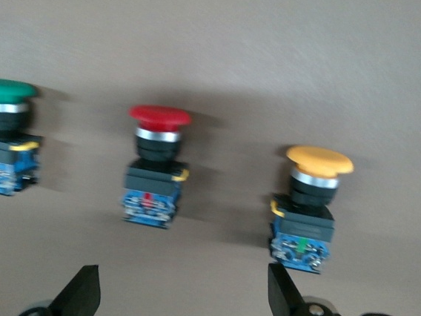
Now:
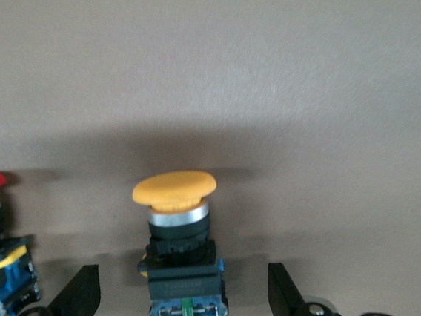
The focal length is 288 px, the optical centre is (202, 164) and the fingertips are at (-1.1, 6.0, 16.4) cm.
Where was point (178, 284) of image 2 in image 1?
[302, 227]
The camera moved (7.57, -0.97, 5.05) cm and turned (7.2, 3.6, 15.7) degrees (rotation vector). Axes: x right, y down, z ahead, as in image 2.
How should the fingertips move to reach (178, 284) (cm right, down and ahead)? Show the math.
Match in image 1: (302, 227)
Lens distortion: small
With the camera's turn undone = (302, 227) rotated by (-7.2, -3.6, -15.7) degrees = (303, 236)
Parallax in x = 303 − 178 = 125 px
Pixels from centre = 303 − 202 = 101 px
Depth = (focal length × move right − pixels from centre × move ahead) ÷ parallax = (288 × 7.57 − 101 × 5.05) ÷ 125 = (2180.16 − 510.05) ÷ 125 = 1670.11 ÷ 125 = 13.4 cm
Right of the camera = (x − centre x) × depth ÷ focal length = (178 − 202) × 13.4 ÷ 288 = -1.1 cm
Down from the camera = (y − centre y) × depth ÷ focal length = (284 − 164) × 13.4 ÷ 288 = 5.6 cm
From the fingertips = (right, down, depth) − fingertips = (-1.1, 5.6, 13.4) − (-1.1, 6.0, 16.4) = (0.0, -0.4, -3.0) cm
Is that point where the fingertips would close? maybe
